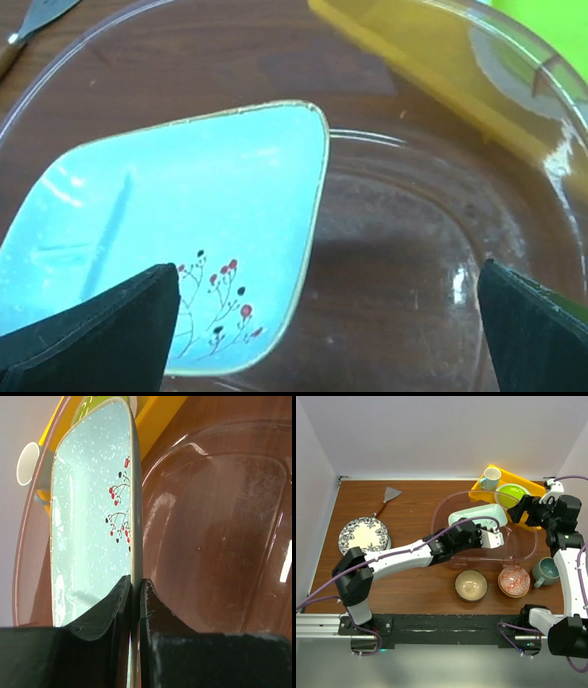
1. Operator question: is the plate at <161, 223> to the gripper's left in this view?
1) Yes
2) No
1) Yes
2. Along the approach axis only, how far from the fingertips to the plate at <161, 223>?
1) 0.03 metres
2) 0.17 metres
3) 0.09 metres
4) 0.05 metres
3) 0.09 metres
